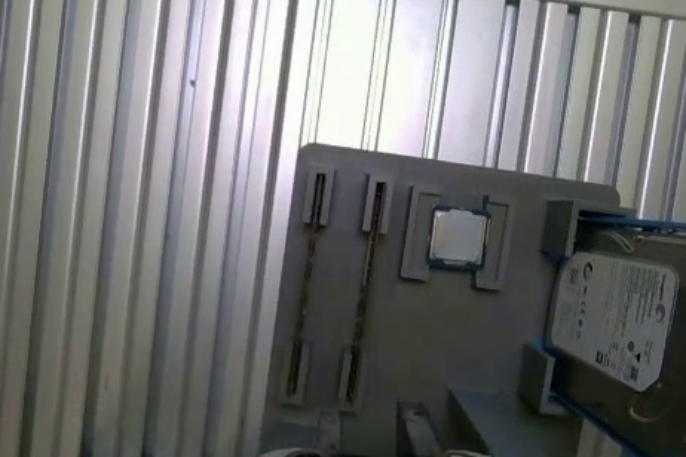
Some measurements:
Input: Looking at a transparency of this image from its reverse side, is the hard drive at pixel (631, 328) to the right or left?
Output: left
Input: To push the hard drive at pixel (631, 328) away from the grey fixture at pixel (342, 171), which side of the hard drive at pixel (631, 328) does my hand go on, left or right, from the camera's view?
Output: left
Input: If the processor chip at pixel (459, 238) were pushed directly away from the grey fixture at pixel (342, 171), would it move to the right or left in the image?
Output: right
